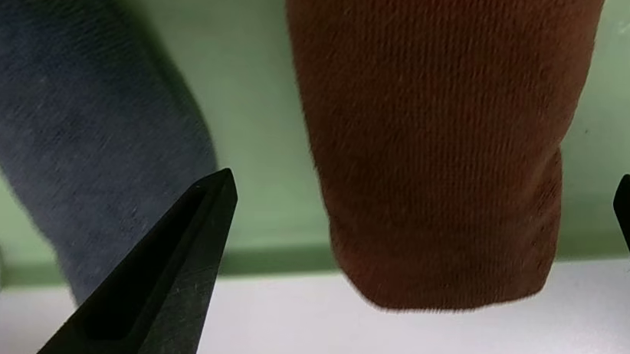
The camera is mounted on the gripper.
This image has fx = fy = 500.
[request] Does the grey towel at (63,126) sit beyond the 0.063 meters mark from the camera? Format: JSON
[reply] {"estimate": true}
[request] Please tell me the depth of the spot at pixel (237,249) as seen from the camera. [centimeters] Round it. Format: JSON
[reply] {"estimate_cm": 23}
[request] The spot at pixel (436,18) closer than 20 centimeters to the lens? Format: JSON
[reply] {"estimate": true}
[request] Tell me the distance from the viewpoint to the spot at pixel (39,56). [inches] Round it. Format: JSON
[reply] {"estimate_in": 6}
